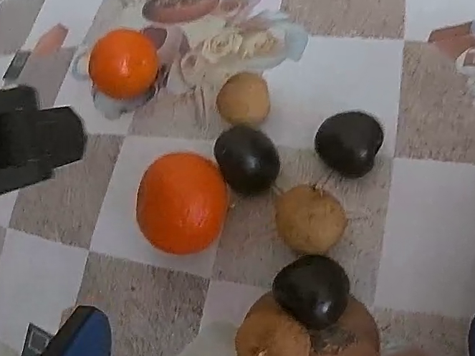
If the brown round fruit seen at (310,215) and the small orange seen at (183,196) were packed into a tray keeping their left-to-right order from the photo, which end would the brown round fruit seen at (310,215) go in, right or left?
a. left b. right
b. right
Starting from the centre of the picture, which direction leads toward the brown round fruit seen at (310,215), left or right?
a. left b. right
b. right
